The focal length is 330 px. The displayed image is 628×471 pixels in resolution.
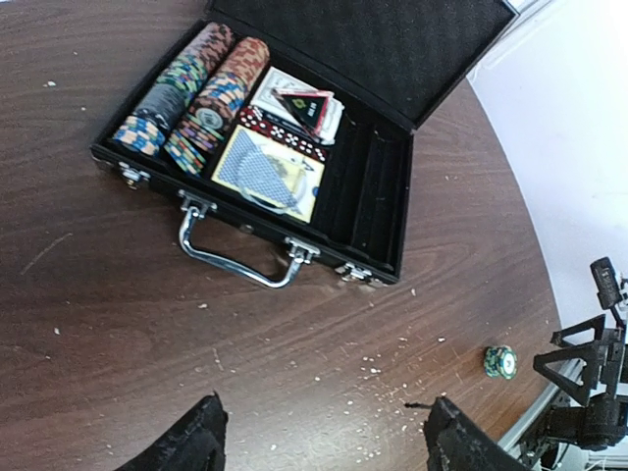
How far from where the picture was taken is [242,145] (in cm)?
27.6

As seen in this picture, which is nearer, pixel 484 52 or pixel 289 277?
pixel 289 277

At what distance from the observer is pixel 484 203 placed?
1.601 ft

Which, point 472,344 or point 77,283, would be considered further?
point 472,344

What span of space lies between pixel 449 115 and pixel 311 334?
0.453 meters

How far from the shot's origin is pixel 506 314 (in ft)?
1.434

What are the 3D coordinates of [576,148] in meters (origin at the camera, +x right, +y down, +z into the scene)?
(0.505, -0.192, 0.505)

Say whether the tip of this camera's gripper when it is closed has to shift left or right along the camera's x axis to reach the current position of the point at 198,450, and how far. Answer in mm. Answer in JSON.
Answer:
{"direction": "left", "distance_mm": 34}

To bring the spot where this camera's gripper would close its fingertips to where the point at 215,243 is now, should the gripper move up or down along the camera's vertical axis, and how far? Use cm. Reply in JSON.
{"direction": "up", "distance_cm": 5.4}

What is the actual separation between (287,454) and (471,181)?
46.2 cm

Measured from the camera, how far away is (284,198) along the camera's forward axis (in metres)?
0.273

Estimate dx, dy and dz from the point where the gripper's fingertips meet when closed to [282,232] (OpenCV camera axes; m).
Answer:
(-0.034, -0.063, 0.172)

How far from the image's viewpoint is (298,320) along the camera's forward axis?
285 mm

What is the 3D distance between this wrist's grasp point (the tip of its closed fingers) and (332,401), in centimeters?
20.3

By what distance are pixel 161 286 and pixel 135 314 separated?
0.031 m

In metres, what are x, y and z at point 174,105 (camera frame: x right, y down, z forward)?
(-0.125, -0.117, 0.242)

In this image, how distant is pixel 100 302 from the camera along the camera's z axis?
0.209 metres

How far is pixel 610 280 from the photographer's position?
9.87 inches

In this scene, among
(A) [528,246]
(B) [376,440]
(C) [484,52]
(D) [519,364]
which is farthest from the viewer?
(A) [528,246]

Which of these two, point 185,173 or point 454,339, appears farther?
point 454,339

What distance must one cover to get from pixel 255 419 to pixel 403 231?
227 mm

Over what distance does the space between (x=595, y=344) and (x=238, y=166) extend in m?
0.371

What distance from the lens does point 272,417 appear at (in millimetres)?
247

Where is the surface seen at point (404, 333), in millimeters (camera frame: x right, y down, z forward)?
(87, 94, 336)

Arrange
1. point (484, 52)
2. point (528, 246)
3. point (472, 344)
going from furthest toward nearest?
1. point (528, 246)
2. point (472, 344)
3. point (484, 52)

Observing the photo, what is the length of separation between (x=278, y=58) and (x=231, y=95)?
0.314ft

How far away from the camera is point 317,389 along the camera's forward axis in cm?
27.2
